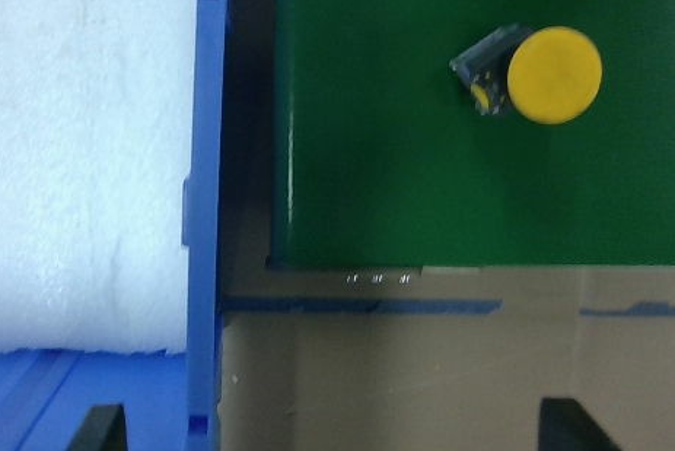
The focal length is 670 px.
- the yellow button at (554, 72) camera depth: 311 mm.
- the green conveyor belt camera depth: 353 mm.
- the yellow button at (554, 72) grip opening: 43 mm.
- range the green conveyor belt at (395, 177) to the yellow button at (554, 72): 92 mm.
